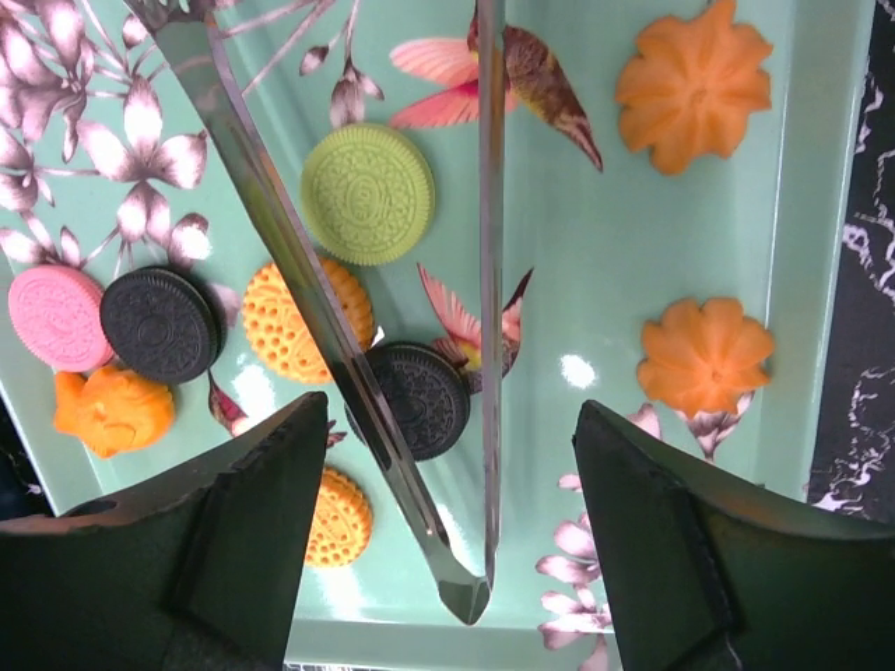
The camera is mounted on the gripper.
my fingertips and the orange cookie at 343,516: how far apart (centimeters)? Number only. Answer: 9.9
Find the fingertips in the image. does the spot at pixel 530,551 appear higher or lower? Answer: lower
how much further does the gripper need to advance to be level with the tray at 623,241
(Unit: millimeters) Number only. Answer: 57
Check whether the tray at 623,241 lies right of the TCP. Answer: yes
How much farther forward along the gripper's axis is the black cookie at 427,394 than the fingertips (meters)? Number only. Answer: 0.029
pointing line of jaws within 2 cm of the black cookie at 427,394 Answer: no
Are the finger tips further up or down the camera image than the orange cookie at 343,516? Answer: up
